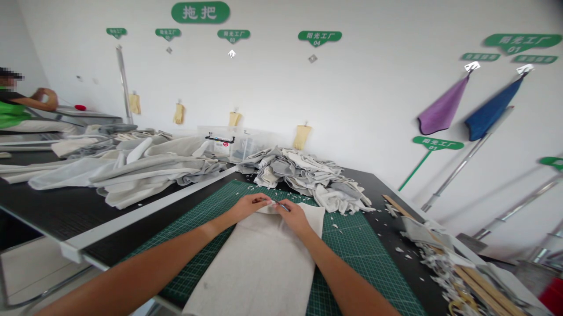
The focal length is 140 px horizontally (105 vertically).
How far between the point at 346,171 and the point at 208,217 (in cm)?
113.9

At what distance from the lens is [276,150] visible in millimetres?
776

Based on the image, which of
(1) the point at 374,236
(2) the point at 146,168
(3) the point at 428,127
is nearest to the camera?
(1) the point at 374,236

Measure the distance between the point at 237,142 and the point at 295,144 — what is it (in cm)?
55.1

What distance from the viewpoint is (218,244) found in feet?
1.10

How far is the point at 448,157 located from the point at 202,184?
1828 millimetres

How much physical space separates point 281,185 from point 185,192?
0.42 m

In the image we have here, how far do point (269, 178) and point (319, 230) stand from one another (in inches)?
14.06

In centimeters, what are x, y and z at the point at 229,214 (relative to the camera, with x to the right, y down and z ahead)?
(-13.3, 20.8, 36.8)

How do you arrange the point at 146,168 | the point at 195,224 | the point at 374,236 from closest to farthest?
the point at 195,224 → the point at 374,236 → the point at 146,168

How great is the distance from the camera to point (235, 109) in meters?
1.43

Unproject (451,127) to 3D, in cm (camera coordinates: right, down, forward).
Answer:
(127.5, -28.4, 99.0)

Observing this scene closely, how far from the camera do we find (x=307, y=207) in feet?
1.75

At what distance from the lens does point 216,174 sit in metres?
0.69

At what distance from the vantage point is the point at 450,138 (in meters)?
1.07

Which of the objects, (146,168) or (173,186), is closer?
(146,168)

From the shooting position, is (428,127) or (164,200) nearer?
(164,200)

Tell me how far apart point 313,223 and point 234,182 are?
41.3 centimetres

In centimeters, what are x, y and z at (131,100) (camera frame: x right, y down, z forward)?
(-213.7, -109.0, 195.8)

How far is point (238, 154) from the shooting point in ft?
3.33

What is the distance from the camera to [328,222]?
18.94 inches

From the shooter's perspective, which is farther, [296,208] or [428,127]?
[428,127]

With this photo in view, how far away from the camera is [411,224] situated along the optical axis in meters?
0.50
